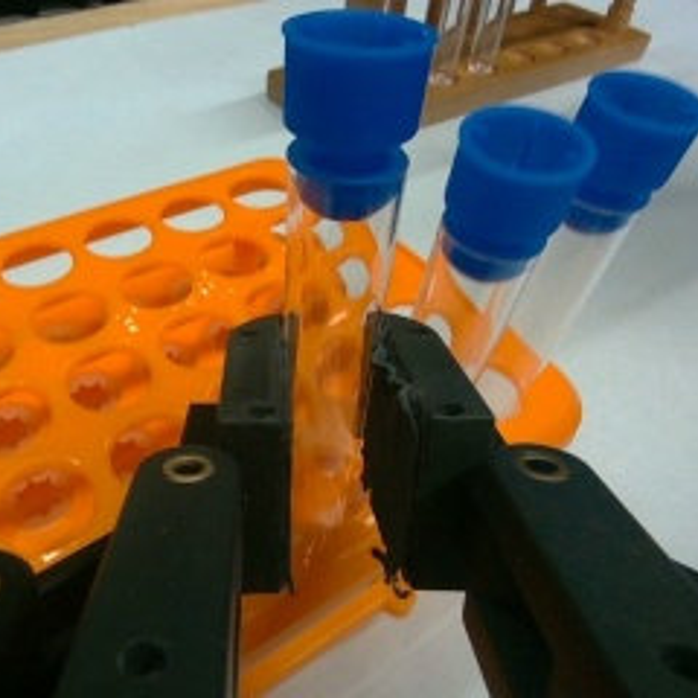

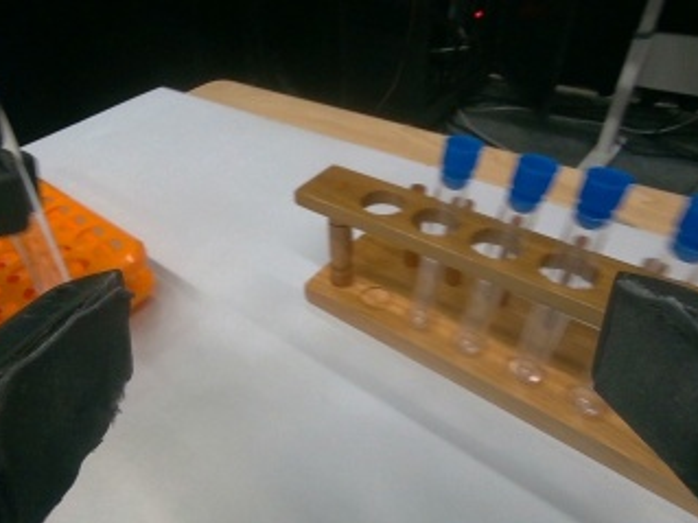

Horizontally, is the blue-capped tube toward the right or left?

right

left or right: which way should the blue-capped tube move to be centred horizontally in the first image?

left

